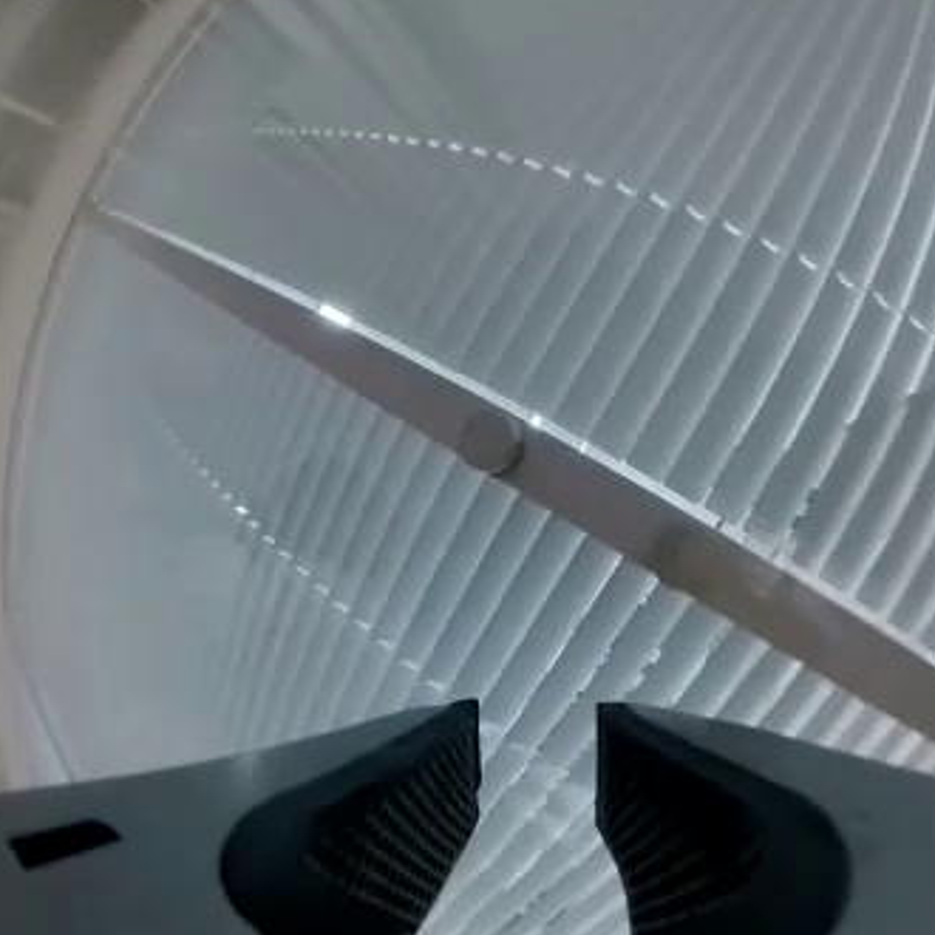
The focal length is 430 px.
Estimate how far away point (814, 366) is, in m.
0.178
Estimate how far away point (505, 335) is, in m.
0.228
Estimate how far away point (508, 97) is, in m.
0.226
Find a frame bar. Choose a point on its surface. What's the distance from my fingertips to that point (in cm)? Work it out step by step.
Where the fingertips would meet: at (501, 684), depth ≈ 10.7 cm
Frame bar: at (692, 545), depth ≈ 19.6 cm
Ahead = object depth − fingertip depth = 19.6 − 10.7 = 8.9 cm
Right of the fingertips ≈ 8.6 cm
Down from the fingertips ≈ -2.3 cm
Straight-line distance = √(ahead² + right² + down²) = √(8.9² + 8.6² + (-2.3)²) = 12.6 cm
